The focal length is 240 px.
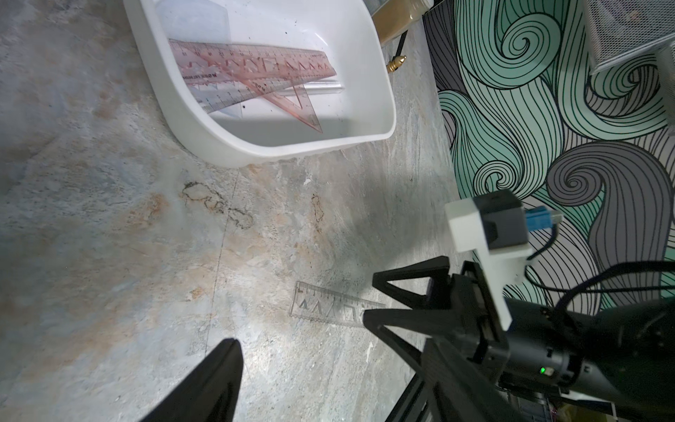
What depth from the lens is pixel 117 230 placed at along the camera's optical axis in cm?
14.2

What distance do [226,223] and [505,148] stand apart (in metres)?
0.711

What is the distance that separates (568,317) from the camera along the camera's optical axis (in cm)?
19.9

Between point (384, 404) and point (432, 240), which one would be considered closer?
point (384, 404)

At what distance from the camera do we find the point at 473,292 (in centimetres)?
21.3

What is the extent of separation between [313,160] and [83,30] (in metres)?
0.185

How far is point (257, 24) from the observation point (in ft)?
0.769

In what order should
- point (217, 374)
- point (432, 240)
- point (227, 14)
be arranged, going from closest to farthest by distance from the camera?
point (217, 374) < point (227, 14) < point (432, 240)

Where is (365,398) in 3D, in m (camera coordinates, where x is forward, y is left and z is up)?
(0.273, -0.038, -0.198)

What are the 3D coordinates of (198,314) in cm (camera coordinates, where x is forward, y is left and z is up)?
(16.6, 9.4, -6.5)

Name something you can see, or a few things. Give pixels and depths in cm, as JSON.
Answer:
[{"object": "reddish straight ruler", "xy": [251, 62], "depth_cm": 21.5}, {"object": "reddish set square", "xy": [291, 103], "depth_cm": 24.4}]

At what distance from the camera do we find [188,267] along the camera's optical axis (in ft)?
0.545

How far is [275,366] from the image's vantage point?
201 millimetres

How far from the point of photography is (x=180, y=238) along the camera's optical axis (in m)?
0.164

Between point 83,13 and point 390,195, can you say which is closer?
point 83,13

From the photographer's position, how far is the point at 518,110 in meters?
0.591

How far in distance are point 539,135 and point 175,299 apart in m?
0.775

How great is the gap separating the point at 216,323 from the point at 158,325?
0.119ft
